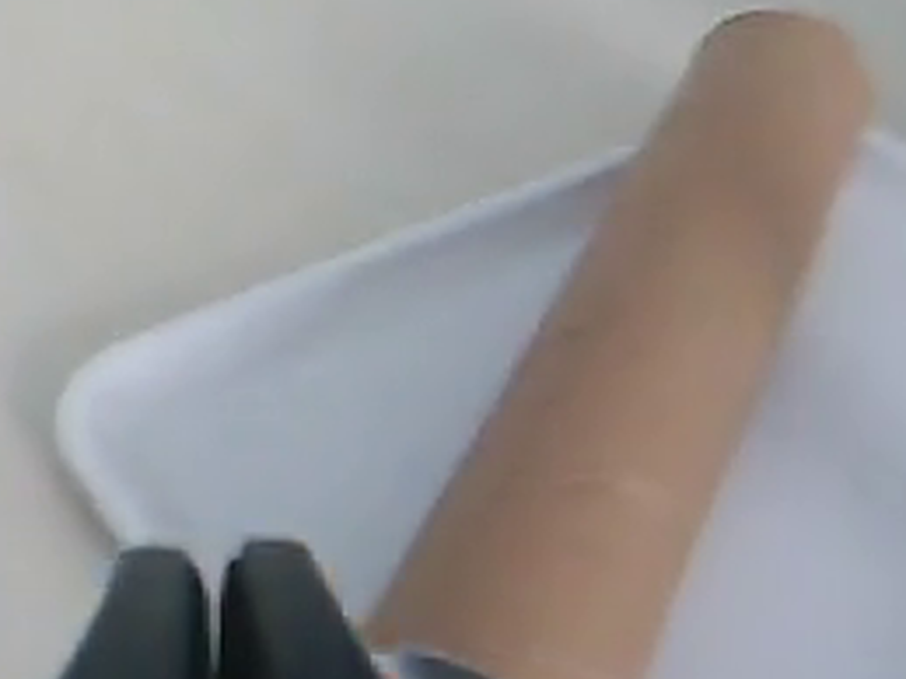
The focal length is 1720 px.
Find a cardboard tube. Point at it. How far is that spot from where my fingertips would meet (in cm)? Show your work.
Where the fingertips would meet: at (218, 666), depth ≈ 12.0 cm
Cardboard tube: at (536, 579), depth ≈ 31.4 cm
Forward = object depth - fingertip depth = 31.4 - 12.0 = 19.4 cm
Right of the fingertips ≈ 5.7 cm
Down from the fingertips ≈ 3.6 cm
Distance = √(forward² + right² + down²) = √(19.4² + 5.7² + 3.6²) = 20.5 cm
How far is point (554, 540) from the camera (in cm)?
32.1
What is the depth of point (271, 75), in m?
0.55
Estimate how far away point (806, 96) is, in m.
0.45
